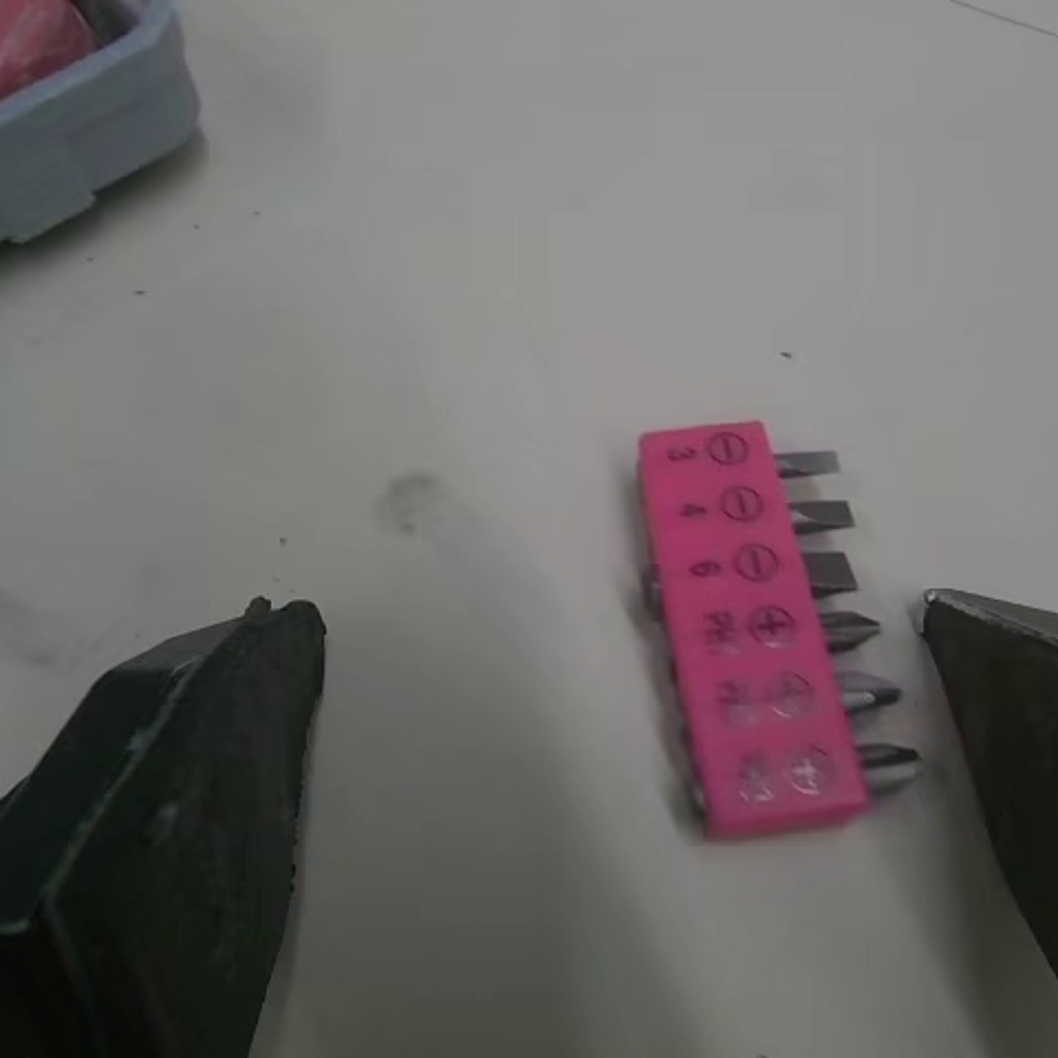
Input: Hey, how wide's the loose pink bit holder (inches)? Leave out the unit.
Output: 0.6
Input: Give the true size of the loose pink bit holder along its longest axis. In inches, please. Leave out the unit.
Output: 1.8
